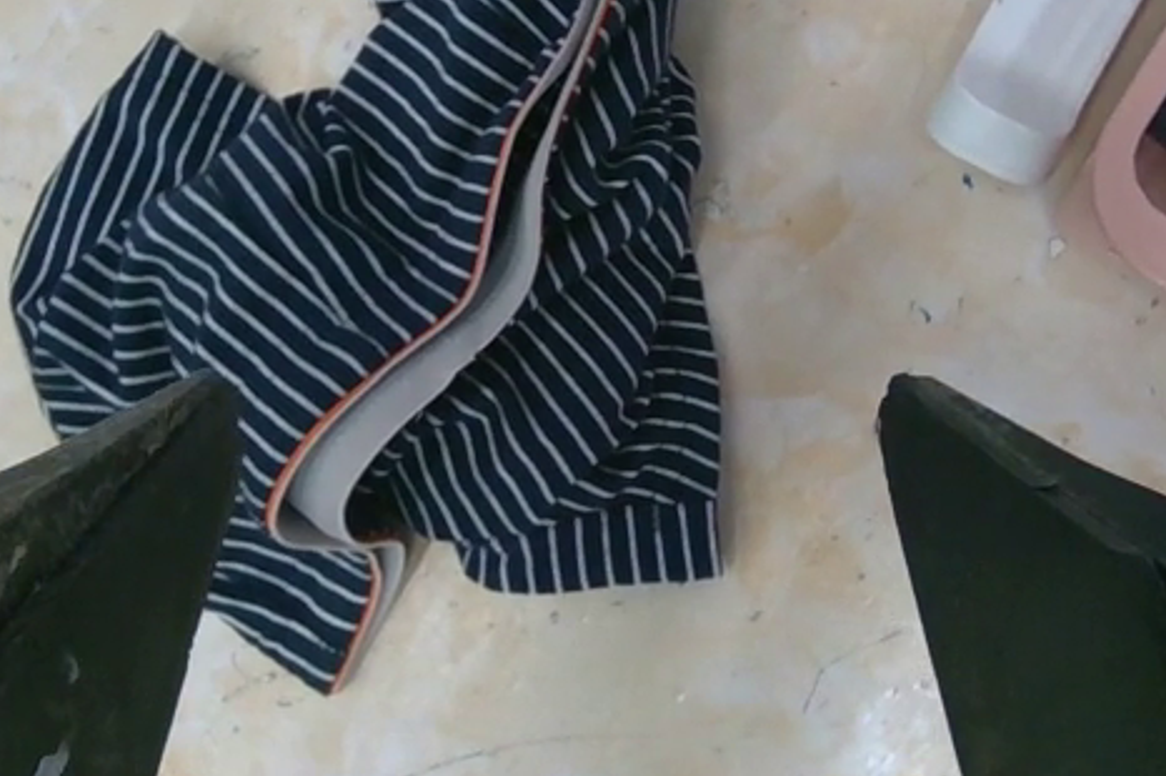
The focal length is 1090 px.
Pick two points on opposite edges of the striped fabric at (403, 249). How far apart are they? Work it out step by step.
Actual span ≈ 17.9 cm
Edges: (30, 362), (697, 162)
Span in pixels = sqrt((697 - 30)^2 + (362 - 162)^2) = 696 px
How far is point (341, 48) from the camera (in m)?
0.30
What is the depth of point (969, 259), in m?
0.26
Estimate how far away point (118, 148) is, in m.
0.29
